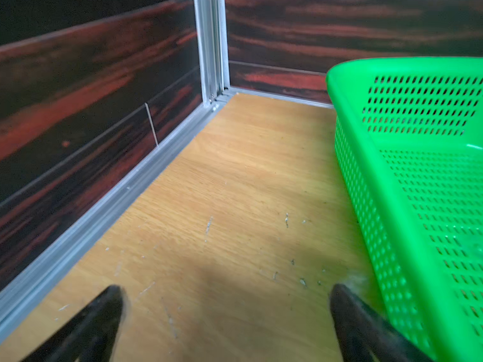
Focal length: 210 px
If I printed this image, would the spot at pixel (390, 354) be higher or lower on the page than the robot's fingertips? Lower
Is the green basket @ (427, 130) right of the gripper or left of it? Right
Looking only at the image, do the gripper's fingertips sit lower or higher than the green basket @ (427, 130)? Lower
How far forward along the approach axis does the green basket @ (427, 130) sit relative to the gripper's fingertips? 20.6 cm
